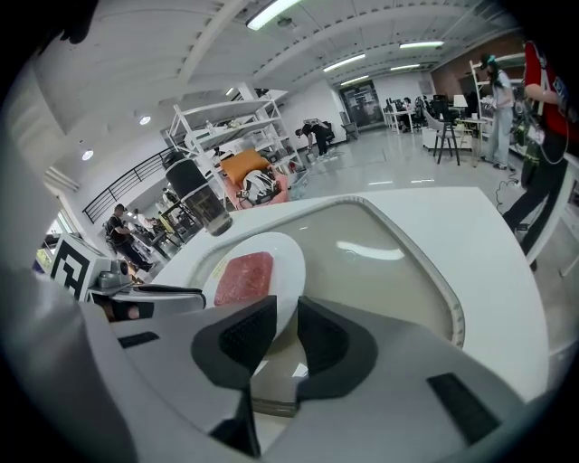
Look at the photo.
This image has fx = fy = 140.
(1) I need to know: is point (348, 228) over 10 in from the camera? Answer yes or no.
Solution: No
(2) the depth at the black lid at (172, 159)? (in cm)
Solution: 25.7
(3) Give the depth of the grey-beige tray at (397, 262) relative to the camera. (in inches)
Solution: 4.3
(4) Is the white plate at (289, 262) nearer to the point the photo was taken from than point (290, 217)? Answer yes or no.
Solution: Yes
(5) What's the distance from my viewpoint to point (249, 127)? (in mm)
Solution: 1930
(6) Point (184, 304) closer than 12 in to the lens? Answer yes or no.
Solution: Yes
